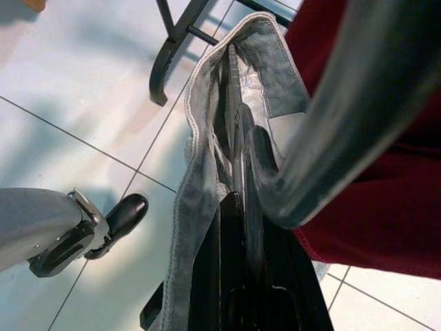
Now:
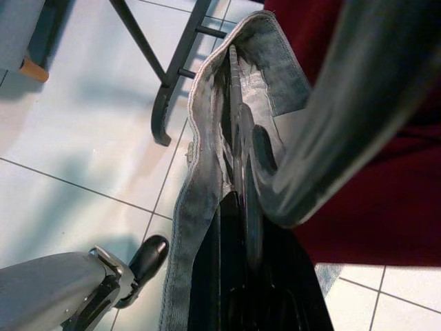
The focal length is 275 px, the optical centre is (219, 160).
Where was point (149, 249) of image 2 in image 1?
[128, 206]
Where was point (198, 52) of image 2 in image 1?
[210, 14]
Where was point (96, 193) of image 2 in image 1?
[80, 141]
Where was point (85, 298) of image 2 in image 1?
[58, 238]
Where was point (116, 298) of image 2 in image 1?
[88, 246]
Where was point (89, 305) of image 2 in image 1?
[60, 246]
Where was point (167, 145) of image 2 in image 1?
[162, 104]
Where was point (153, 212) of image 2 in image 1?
[137, 170]
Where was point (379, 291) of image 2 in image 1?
[342, 281]
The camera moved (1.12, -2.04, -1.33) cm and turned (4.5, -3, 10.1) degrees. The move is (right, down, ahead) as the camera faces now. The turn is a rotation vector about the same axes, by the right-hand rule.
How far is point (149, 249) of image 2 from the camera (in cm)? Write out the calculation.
In image 1: (128, 206)
Lens distortion: small
Corrected for the turn = (128, 206) rotated by (-4.5, 3, -10.1) degrees = (153, 242)
Parallax in y = 242 - 249 = -7 px, too small to triangulate
Depth ~ 64.7 cm
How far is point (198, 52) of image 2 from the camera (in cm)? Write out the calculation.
In image 1: (210, 14)
Lens distortion: small
Corrected for the turn = (210, 14) rotated by (-4.5, 3, -10.1) degrees = (202, 43)
Parallax in y = 43 - 52 = -9 px, too small to triangulate
Depth ~ 74.7 cm
